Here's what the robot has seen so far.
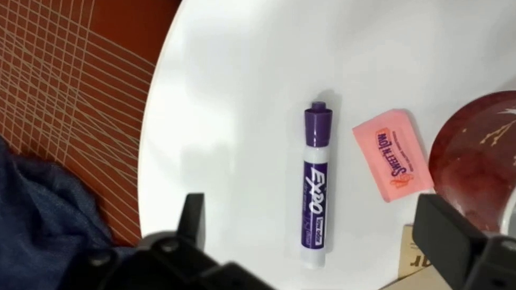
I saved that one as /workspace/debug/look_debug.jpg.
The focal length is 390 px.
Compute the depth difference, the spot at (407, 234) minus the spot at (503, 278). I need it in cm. 19.7 cm.
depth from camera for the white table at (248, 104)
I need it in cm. About 25.9 cm.
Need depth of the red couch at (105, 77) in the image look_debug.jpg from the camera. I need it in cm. Maybe 51.5 cm.
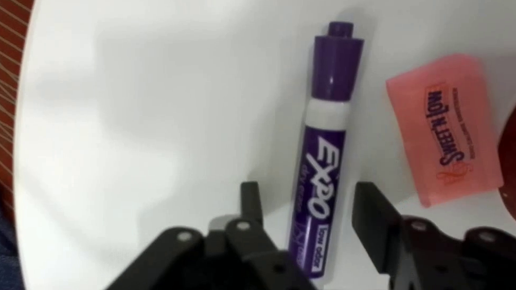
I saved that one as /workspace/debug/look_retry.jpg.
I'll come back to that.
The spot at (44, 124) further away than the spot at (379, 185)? no
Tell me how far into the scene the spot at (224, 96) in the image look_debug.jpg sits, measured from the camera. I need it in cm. 25.5 cm or so.
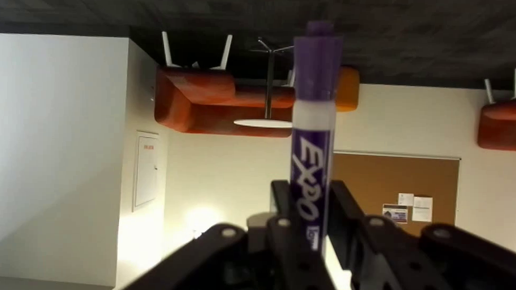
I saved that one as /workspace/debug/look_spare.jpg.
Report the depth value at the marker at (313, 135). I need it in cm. Roughly 15.0 cm.
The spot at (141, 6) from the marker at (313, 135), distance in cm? Just about 297.6 cm.
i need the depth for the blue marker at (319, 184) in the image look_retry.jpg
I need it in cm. Depth: 15.8 cm.
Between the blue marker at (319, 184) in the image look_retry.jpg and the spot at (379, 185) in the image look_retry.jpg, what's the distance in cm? Around 3.6 cm, point to point.
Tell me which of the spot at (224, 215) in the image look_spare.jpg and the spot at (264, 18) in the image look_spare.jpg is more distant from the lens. The spot at (224, 215) in the image look_spare.jpg is the more distant one.
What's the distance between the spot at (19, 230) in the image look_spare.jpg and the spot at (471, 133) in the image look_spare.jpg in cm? It comes to 480.3 cm.
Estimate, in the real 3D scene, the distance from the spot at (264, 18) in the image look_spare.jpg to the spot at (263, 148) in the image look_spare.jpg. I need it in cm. Roughly 195.2 cm.
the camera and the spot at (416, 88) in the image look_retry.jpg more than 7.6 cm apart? yes
